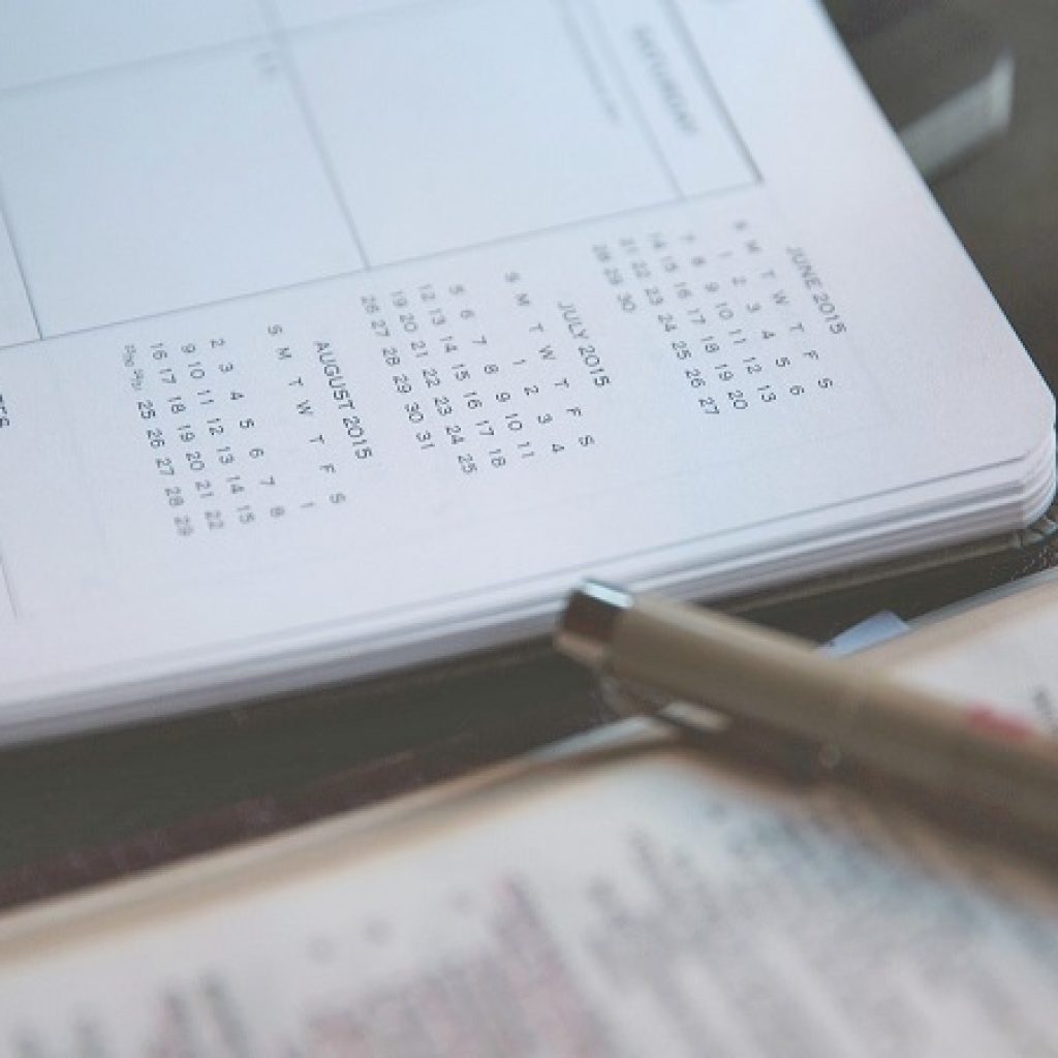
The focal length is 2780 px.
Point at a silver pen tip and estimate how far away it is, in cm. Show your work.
Pixel: (590, 622)
Endpoints: (573, 659), (609, 584)
Size in pixels = sqrt((609 - 573)^2 + (659 - 584)^2) = 83 px
True size: about 1.0 cm
Distance from the camera = focal length * true size / size in pixels = 2780 * 1.0 / 83 = 33.5 cm
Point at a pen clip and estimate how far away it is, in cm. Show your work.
Pixel: (721, 734)
Endpoints: (599, 687), (830, 774)
Size in pixels = sqrt((830 - 599)^2 + (774 - 687)^2) = 247 px
True size: about 3.0 cm
Distance from the camera = focal length * true size / size in pixels = 2780 * 3.0 / 247 = 33.8 cm
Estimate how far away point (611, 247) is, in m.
0.39
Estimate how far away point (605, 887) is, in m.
0.32
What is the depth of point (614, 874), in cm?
32.5
